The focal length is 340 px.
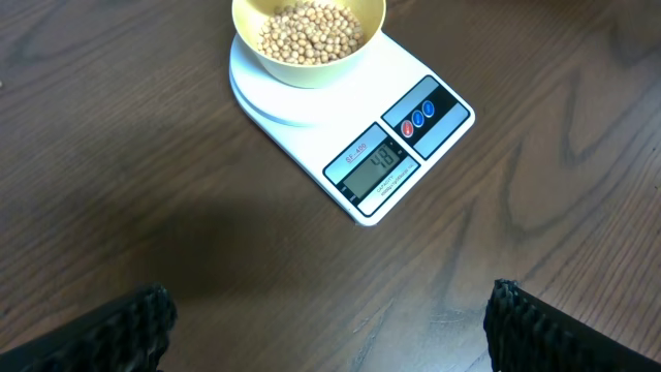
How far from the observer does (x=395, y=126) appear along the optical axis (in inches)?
11.57

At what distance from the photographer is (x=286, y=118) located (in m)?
0.281

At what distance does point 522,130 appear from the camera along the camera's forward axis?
0.319 metres

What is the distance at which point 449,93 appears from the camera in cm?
30.8

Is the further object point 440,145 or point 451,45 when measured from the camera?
point 451,45

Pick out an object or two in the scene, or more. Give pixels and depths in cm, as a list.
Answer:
- white kitchen scale (414, 134): 29.4 cm

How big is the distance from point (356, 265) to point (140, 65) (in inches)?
11.37

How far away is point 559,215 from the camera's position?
0.291 meters

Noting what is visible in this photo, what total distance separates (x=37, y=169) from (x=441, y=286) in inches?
14.25

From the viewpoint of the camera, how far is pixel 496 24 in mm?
364

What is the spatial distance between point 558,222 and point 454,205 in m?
0.091

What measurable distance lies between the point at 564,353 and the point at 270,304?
0.733 ft

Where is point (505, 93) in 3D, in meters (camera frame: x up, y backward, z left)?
(0.093, -0.333, -0.172)

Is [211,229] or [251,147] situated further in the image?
[251,147]

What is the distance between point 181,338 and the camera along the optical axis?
0.250 metres

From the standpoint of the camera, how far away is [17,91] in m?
0.322

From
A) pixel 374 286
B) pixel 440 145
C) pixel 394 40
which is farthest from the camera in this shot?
pixel 394 40

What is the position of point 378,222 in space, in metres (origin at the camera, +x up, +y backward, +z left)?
(-0.031, -0.284, -0.038)
